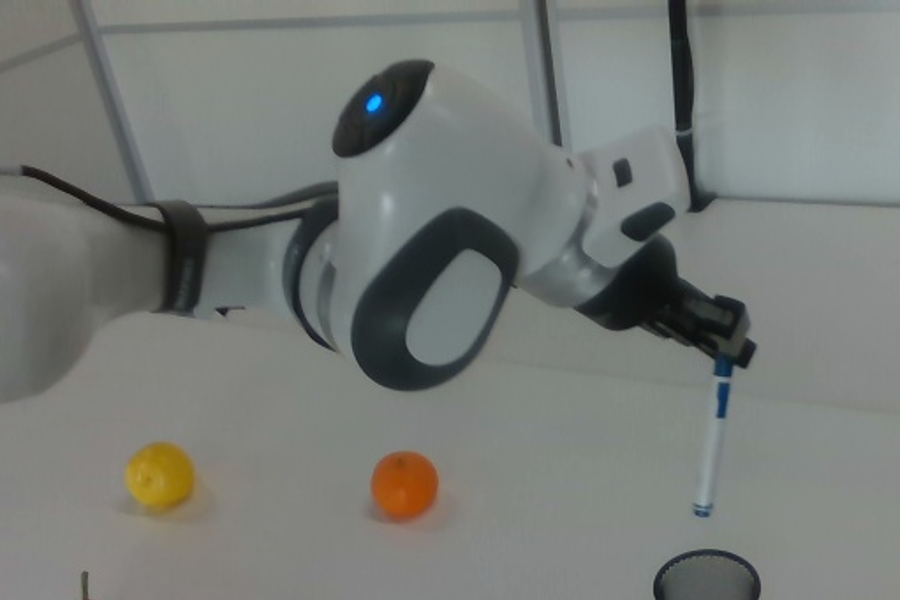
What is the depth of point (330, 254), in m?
0.619
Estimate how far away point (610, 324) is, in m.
0.717
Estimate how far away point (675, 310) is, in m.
0.716
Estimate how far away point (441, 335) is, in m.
0.600
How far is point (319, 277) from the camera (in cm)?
62.0
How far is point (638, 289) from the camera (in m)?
0.690
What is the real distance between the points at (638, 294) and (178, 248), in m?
0.284
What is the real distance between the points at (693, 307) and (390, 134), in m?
0.253
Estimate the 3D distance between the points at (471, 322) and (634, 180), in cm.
13.5
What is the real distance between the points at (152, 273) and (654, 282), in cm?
30.8
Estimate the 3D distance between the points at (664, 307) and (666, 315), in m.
0.027
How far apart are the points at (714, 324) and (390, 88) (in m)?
0.274
